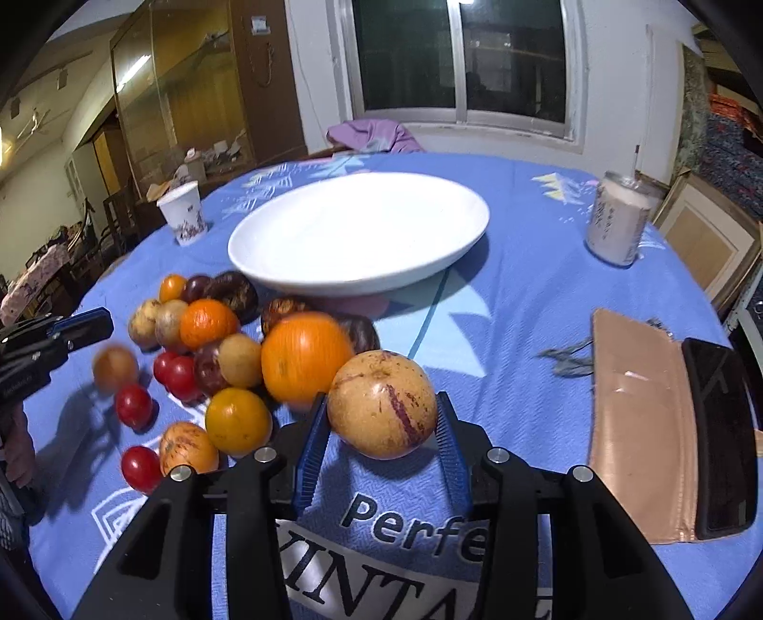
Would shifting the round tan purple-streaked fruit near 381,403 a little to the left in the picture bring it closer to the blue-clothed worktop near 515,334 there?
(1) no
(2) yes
1
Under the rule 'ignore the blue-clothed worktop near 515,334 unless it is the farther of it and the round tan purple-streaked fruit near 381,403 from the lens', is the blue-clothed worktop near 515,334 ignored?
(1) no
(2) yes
1
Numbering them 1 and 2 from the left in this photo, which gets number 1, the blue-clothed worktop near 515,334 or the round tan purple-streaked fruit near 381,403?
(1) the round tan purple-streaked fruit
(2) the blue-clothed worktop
1
